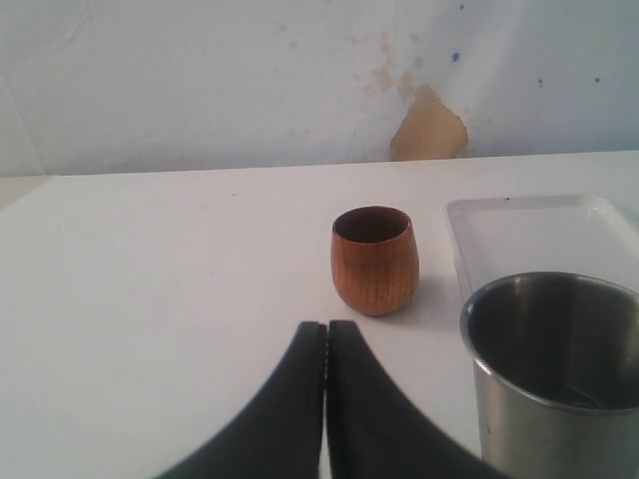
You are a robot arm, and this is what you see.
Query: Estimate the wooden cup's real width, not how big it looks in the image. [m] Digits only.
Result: 0.072
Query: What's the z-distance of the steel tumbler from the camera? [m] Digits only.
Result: 0.282
